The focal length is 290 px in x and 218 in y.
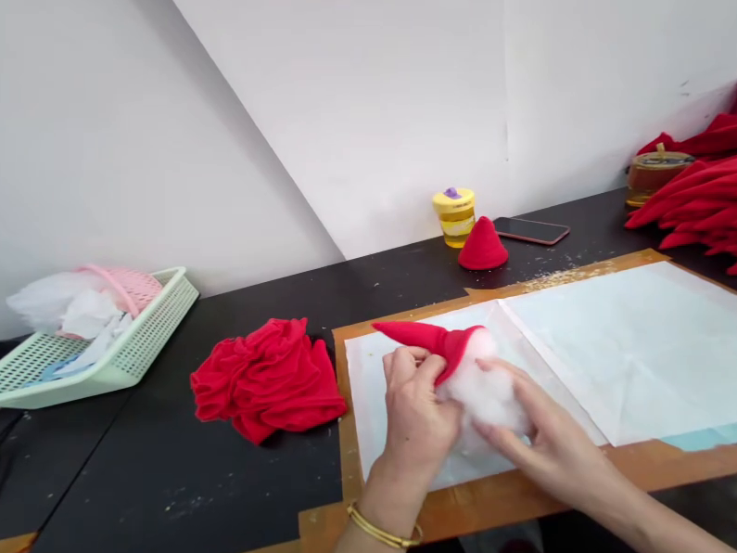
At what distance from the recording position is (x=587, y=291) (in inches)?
16.61

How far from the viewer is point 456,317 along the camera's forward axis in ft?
1.495

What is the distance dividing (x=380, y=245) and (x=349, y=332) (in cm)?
30.2

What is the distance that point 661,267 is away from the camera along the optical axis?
418 mm

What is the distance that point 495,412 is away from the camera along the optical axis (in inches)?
9.09

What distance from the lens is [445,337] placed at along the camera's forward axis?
299 millimetres

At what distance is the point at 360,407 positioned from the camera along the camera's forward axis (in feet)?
1.257

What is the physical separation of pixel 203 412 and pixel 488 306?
43.7 cm

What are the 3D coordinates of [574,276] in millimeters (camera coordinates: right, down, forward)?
(344, -1, 458)

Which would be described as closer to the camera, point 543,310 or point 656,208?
point 543,310

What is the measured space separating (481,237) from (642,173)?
36.3 centimetres

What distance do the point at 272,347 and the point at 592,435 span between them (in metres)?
0.371

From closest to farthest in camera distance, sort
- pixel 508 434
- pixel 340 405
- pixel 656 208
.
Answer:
pixel 508 434 → pixel 340 405 → pixel 656 208

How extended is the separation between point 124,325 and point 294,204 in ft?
1.406

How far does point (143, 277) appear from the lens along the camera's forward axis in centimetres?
66.2

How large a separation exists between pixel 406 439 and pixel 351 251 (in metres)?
0.540

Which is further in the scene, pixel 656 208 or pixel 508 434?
pixel 656 208

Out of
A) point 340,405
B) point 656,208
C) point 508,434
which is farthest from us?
point 656,208

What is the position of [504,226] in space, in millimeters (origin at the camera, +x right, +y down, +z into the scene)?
(343, -167, 703)

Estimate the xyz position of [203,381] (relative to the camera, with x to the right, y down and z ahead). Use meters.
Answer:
(-0.195, 0.166, 0.364)

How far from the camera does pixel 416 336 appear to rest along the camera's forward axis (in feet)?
1.047

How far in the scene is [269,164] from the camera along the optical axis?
0.540m

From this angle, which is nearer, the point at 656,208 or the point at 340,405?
the point at 340,405
